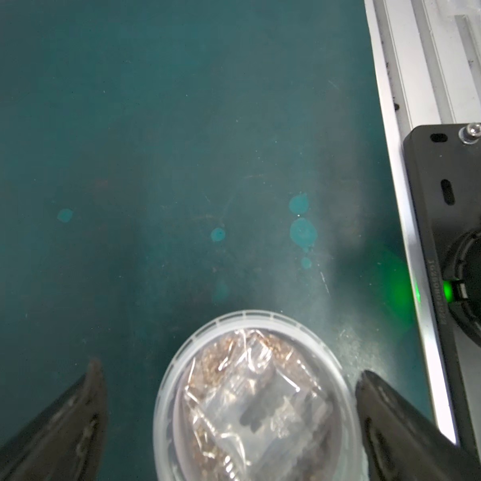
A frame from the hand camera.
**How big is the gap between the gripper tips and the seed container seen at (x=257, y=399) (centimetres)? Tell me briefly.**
Right now, the seed container seen at (x=257, y=399) is 1.0 centimetres from the gripper tips.

